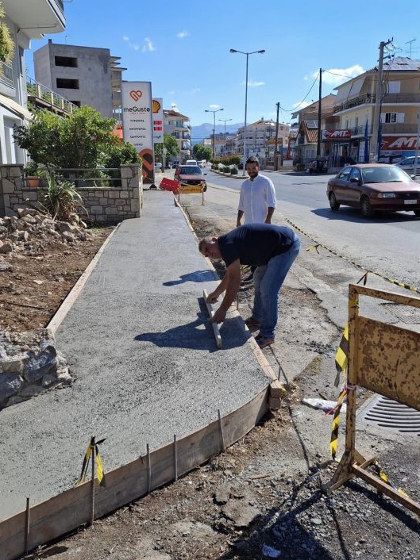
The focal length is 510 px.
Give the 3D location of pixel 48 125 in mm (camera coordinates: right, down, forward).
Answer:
(-4738, -4534, 14793)

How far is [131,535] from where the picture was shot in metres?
2.76

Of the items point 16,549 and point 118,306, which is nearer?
point 16,549

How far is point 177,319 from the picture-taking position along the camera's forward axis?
5807mm

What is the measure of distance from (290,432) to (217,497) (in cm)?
97

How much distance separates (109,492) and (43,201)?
11.2 metres

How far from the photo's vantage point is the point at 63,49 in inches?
2054

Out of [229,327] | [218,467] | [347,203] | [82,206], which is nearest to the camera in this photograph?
[218,467]

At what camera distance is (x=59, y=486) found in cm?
288

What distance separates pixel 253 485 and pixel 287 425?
0.84 m

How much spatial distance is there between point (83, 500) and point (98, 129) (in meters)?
13.7

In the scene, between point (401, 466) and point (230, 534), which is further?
point (401, 466)

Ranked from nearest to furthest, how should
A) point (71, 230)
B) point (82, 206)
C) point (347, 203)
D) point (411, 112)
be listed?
point (71, 230) < point (82, 206) < point (347, 203) < point (411, 112)

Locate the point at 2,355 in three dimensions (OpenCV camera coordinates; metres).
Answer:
(-1.58, 0.58, 3.79)

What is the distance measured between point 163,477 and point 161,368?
4.55 feet

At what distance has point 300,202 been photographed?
21.9 meters

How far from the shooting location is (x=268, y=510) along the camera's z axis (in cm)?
295

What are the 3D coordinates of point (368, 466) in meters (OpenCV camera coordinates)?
(1.03, 1.21, 3.30)

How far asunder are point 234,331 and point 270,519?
2683mm

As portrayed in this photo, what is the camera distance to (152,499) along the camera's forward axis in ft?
10.1

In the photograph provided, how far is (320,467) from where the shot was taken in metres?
3.36

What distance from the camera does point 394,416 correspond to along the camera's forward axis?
161 inches

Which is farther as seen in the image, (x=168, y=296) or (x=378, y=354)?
(x=168, y=296)
